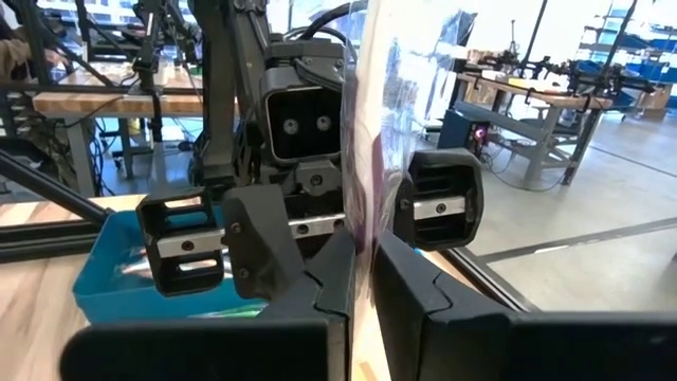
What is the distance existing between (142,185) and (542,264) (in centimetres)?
262.4

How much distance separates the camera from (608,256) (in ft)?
7.484

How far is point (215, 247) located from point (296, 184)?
0.055m

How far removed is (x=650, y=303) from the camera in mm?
1894

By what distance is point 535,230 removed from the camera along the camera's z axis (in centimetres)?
251.2

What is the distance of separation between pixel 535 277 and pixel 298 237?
7.282 ft

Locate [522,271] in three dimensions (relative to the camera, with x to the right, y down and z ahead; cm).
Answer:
(110.2, 49.7, 204.0)

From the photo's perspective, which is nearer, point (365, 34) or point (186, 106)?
point (365, 34)

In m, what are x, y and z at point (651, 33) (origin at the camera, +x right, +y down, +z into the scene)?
(3.580, -1.757, 3.896)

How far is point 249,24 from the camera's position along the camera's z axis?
1.108ft

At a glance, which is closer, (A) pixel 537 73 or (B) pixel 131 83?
(B) pixel 131 83

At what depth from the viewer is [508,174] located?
3398 mm

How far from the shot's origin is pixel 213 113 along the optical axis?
48.7 centimetres

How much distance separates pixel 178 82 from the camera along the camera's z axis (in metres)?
1.490

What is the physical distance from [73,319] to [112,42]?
2.298 meters

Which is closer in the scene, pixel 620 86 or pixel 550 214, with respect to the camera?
pixel 550 214

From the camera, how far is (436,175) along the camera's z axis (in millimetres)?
202
